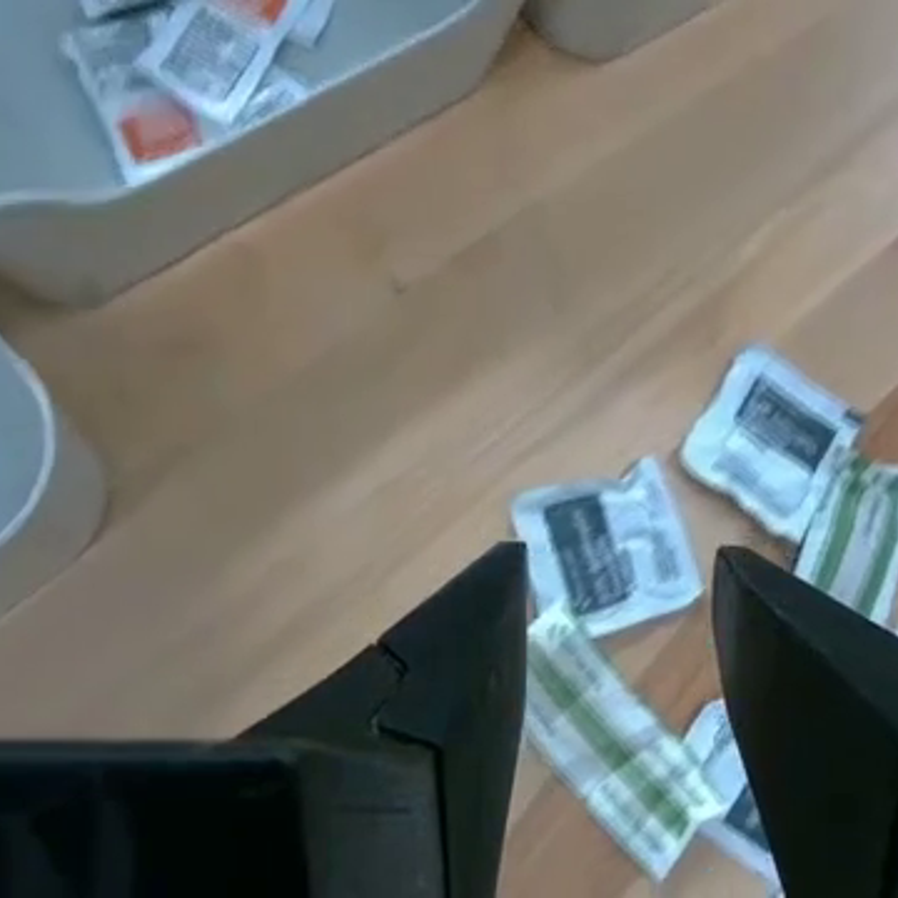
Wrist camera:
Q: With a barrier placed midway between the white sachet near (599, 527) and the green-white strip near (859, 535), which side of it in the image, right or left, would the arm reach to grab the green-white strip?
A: Right.
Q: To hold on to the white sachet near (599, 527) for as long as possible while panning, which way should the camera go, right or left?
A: Right.
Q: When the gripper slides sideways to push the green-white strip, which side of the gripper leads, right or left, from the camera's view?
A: Right.
